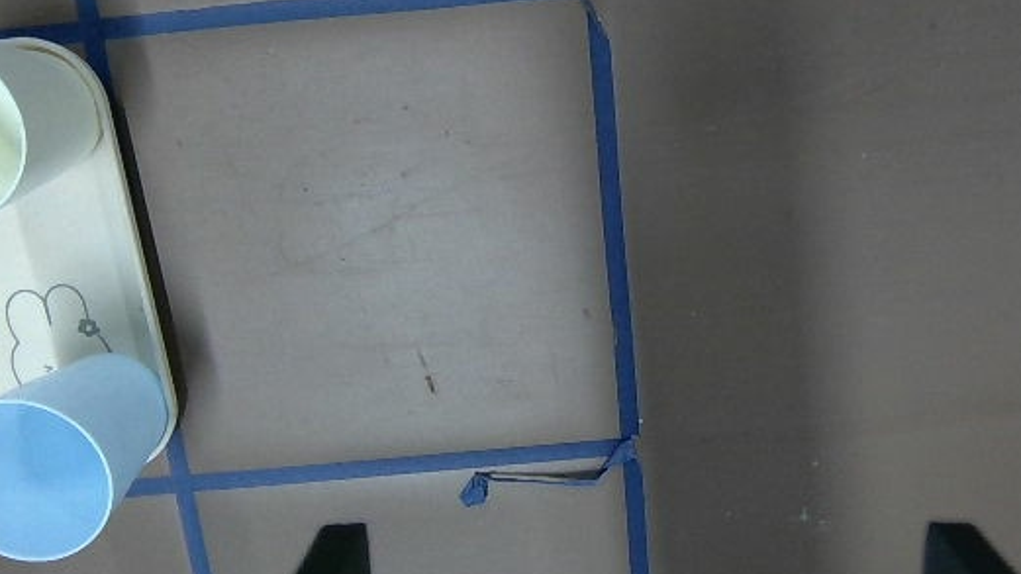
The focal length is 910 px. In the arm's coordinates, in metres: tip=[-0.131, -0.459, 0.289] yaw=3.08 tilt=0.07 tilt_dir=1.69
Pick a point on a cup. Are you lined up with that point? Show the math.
Cup: at (51, 455)
Going straight down, the gripper lands at: (606, 224)
Offset right in the image: about -0.278 m
Offset up in the image: about -0.105 m
Image right, in the arm's axes = (cos(yaw), sin(yaw)) = (cos(3.08), sin(3.08)) = (-0.998, 0.062)
Image up, in the arm's axes = (-sin(yaw), cos(yaw)) = (-0.062, -0.998)
Move = offset right * image right + offset up * image up = -0.278 * (-0.998, 0.062) + (-0.105) * (-0.062, -0.998) = (0.284, 0.088) m
New position = tip + move = (-0.131, -0.459) + (0.284, 0.088) = (0.153, -0.371) m
Distance to move = sqrt(0.284^2 + 0.088^2) = 0.297 m
Lined up (within 0.02 m)? 0.297 >= 0.02, so no
